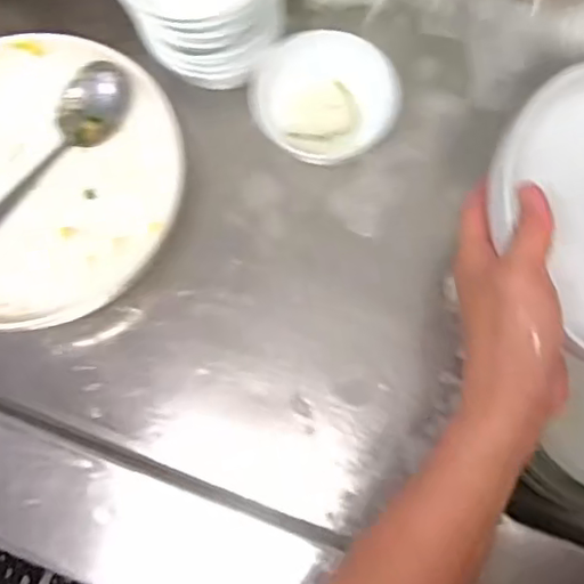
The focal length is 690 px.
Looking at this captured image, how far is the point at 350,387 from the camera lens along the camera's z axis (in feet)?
1.688

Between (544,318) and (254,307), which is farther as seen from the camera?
(254,307)

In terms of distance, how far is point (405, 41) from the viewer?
0.564 meters

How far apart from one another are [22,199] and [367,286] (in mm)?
275

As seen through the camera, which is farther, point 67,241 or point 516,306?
point 67,241

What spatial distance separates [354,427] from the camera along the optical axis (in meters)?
0.509

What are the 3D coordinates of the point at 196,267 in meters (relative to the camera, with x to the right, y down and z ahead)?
(-0.070, -0.021, 0.531)

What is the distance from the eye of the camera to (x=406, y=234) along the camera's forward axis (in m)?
0.538

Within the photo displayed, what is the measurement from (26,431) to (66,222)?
5.89 inches

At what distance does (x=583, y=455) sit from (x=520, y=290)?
1.414ft

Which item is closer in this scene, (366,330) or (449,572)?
(449,572)

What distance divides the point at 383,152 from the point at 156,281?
0.205 m

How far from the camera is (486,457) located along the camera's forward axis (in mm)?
364

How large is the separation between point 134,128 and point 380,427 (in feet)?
0.963

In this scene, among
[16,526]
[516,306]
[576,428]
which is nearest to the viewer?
[516,306]

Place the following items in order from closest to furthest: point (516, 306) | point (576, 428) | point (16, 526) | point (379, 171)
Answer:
point (516, 306), point (16, 526), point (379, 171), point (576, 428)

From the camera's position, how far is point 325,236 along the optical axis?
1.748ft

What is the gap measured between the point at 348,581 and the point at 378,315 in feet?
0.658

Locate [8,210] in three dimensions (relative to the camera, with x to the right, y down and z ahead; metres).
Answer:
(-0.215, -0.065, 0.543)

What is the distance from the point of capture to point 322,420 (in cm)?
51.2

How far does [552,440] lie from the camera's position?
0.719m

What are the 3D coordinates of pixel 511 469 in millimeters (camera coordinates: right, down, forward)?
(115, 90, 370)

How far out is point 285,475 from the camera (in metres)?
0.503
